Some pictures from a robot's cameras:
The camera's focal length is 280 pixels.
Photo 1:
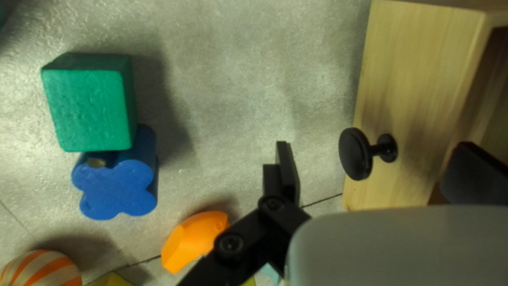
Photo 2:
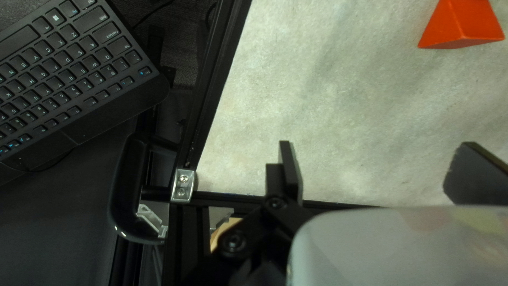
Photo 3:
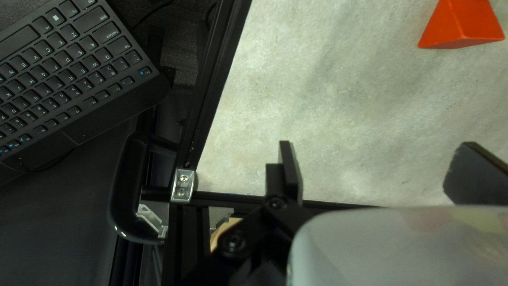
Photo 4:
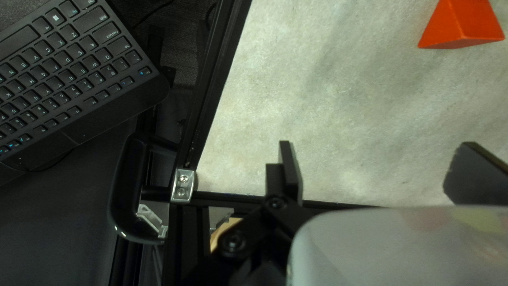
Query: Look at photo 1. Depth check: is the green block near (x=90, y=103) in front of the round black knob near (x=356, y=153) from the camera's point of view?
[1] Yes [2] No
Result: 1
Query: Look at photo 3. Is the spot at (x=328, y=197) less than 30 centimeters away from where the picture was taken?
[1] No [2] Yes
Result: 1
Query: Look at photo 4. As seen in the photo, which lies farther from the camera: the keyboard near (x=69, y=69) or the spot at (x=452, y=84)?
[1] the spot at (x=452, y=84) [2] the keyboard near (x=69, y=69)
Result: 2
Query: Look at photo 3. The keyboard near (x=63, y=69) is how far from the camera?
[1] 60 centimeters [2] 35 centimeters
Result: 2
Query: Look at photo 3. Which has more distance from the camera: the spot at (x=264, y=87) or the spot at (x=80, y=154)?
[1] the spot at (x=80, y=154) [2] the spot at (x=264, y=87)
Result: 1
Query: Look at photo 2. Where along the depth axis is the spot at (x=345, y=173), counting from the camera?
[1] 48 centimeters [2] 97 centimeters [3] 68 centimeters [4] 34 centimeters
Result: 4
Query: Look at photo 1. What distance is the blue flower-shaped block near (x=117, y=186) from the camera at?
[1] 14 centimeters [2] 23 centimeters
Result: 1
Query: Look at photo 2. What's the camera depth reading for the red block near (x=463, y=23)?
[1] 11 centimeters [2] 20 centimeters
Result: 2
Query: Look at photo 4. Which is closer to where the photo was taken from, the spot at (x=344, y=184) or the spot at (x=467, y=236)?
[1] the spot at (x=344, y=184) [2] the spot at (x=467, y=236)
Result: 2
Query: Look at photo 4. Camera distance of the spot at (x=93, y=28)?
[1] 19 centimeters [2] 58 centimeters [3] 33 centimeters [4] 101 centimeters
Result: 3
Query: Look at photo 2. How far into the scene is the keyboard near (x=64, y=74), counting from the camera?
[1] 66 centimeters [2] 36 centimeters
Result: 2
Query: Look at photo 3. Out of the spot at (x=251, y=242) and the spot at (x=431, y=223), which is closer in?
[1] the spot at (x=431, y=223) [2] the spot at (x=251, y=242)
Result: 1
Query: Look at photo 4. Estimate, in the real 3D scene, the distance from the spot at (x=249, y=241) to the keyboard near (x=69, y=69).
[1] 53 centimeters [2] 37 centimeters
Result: 2
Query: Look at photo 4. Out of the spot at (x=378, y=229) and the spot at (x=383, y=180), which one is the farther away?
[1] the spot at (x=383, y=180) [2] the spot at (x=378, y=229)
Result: 1
